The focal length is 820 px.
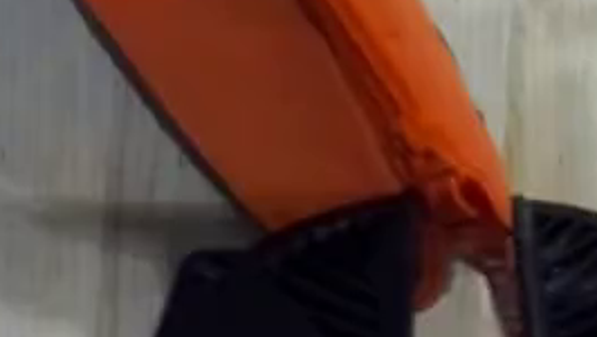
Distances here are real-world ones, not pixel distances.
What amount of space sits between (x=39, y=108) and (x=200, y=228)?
0.201 ft

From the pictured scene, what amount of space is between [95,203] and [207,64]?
0.219 feet

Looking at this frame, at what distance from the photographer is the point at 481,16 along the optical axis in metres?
0.297

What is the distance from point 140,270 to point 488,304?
124mm

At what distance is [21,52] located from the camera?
0.886ft

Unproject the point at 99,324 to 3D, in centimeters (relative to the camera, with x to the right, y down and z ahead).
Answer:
(-6.1, 4.9, 28.0)

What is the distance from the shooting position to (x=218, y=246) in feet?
0.936

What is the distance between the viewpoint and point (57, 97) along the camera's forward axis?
0.273 meters

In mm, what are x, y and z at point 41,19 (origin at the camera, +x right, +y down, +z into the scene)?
(-77, -46, 270)

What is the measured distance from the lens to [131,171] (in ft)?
0.913

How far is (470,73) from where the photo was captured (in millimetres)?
298

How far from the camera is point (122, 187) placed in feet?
0.912

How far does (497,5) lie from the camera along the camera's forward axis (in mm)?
298

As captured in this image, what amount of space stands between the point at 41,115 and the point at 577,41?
0.190m

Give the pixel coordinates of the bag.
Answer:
(239,21)
